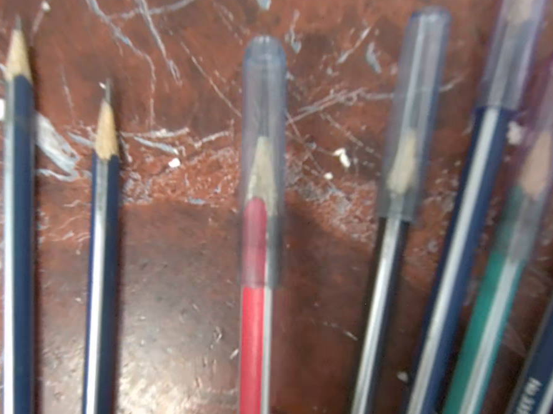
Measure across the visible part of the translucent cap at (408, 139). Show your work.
Real span ≈ 4.6 cm
Opposite edges: (395, 217), (431, 7)
Span in the image = √((431 - 395)² + (217 - 7)²) = 213 px
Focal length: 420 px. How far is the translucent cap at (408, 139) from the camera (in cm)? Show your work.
Depth = focal length · real span / span in the image = 420 · 4.6 / 213 = 9.1 cm
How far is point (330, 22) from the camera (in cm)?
10.8
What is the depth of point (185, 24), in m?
0.112
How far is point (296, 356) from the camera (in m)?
0.109
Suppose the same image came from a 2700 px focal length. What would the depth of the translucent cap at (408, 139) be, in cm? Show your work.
Depth = focal length · real span / span in the image = 2700 · 4.6 / 213 = 58.3 cm
